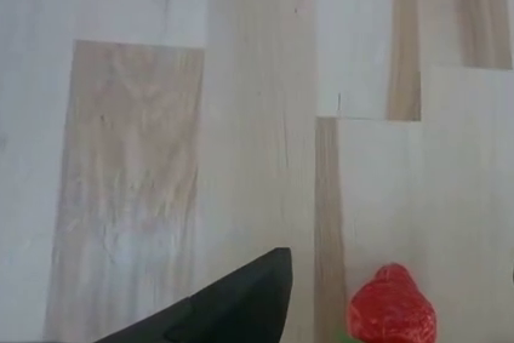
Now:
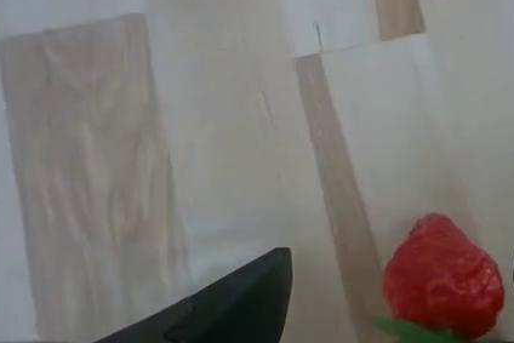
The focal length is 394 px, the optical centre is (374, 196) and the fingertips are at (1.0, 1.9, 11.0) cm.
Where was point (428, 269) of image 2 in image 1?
[385, 307]
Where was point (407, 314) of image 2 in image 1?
[363, 336]
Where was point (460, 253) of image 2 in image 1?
[410, 300]
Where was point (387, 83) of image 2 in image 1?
[383, 153]
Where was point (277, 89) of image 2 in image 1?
[297, 137]
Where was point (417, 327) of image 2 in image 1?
out of view
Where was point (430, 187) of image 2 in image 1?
[398, 240]
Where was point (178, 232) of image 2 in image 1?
[191, 231]
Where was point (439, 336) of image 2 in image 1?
out of view
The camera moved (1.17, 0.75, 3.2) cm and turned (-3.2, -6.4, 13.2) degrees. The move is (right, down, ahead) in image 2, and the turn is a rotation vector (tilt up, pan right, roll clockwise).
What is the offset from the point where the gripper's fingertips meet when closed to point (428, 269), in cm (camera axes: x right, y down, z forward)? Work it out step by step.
Same point in image 1: (385, 307)
Lens distortion: small
With the camera's turn undone = (385, 307) rotated by (3.2, 6.4, -13.2) degrees = (451, 275)
Parallax in x = 451 - 428 = 23 px
Pixels from centre = 451 - 374 = 77 px
Depth = (focal length * move right - pixels from centre * move ahead) / parallax = (394 * 1.17 - 77 * 3.2) / 23 = (460.98 - 246.4) / 23 = 214.58 / 23 = 9.3 cm
Right of the camera = (x - centre x) * depth / focal length = (428 - 374) * 9.3 / 394 = 1.3 cm
Down from the camera = (y - centre y) * depth / focal length = (269 - 196) * 9.3 / 394 = 1.7 cm
From the fingertips = (right, down, depth) - fingertips = (1.3, 1.7, 9.3) - (1.0, 1.9, 11.0) = (0.3, -0.2, -1.7) cm
Between the fingers? yes
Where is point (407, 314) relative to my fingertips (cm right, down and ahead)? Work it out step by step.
Same point in image 1: (363, 336)
Lens distortion: small
With the camera's turn undone = (363, 336) rotated by (3.2, 6.4, -13.2) degrees = (436, 307)
Parallax in x = 436 - 407 = 29 px
Pixels from centre = 436 - 374 = 62 px
Depth = (focal length * move right - pixels from centre * move ahead) / parallax = (394 * 1.17 - 62 * 3.2) / 29 = (460.98 - 198.4) / 29 = 262.58 / 29 = 9.1 cm
Right of the camera = (x - centre x) * depth / focal length = (407 - 374) * 9.1 / 394 = 0.8 cm
Down from the camera = (y - centre y) * depth / focal length = (314 - 196) * 9.1 / 394 = 2.7 cm
From the fingertips = (right, down, depth) - fingertips = (0.8, 2.7, 9.1) - (1.0, 1.9, 11.0) = (-0.2, 0.8, -1.9) cm
Between the fingers? yes
